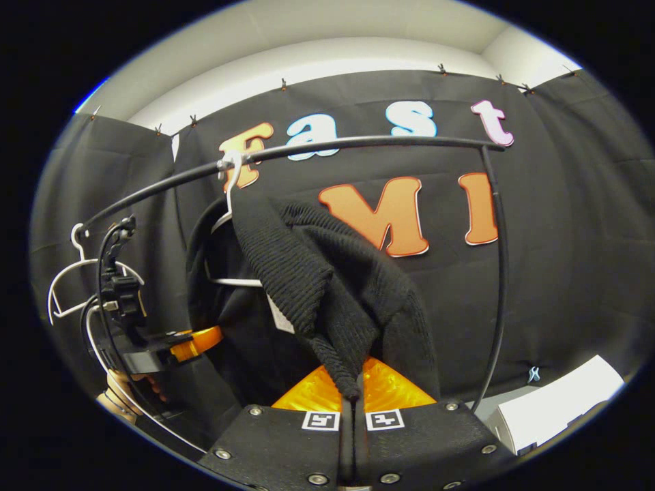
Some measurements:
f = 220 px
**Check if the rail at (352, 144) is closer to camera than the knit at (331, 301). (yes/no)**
no

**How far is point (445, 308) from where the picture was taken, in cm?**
about 77 centimetres

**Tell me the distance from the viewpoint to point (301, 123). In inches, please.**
about 32 inches

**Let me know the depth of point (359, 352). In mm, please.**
about 120 millimetres

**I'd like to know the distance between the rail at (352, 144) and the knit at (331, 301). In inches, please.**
about 9 inches

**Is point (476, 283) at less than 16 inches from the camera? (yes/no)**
no

